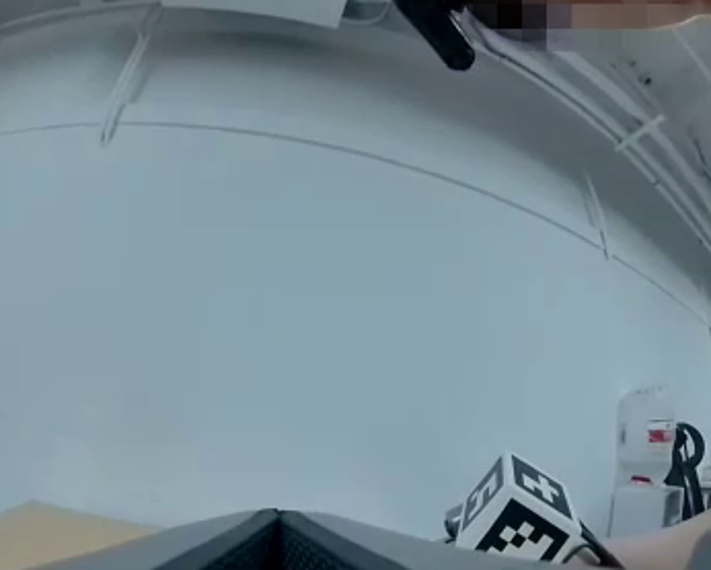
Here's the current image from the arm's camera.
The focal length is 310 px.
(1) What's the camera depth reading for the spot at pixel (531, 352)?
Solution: It's about 1.27m away.
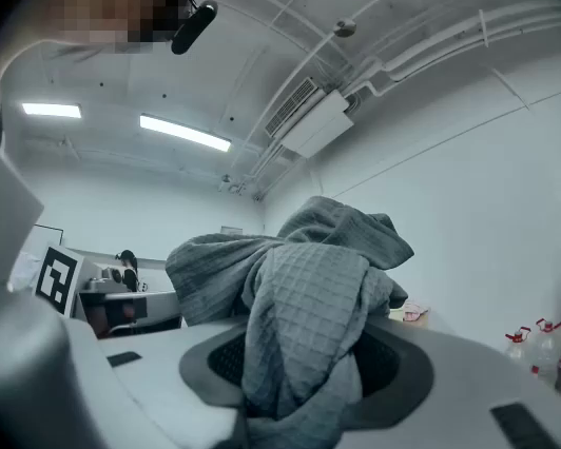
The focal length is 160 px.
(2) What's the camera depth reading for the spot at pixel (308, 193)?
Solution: It's about 2.55m away.
